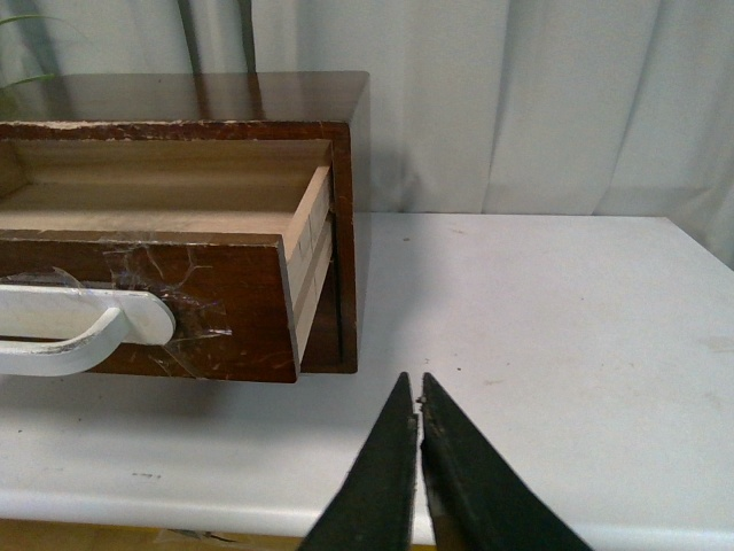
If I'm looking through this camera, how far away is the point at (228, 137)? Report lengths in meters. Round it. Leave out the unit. 0.29
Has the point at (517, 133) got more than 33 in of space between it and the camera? no
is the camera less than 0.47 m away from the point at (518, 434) yes
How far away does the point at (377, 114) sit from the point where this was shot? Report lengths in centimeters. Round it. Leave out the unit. 59
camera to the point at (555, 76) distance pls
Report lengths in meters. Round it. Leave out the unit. 0.55
